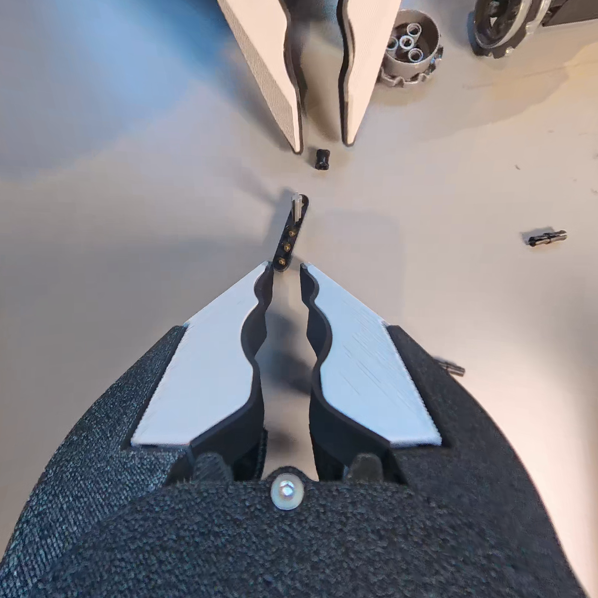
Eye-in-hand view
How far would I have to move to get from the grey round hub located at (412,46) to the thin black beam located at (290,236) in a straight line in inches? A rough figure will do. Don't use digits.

Four inches

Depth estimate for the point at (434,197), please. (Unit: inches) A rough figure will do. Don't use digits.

Six inches

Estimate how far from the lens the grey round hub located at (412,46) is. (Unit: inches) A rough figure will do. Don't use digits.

Six inches

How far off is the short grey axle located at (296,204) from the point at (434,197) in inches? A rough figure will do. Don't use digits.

Three inches

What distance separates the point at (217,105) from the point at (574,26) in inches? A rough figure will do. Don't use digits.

Eight inches

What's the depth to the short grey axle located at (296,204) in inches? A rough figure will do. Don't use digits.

Six inches

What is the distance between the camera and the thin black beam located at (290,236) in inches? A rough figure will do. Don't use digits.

Six inches

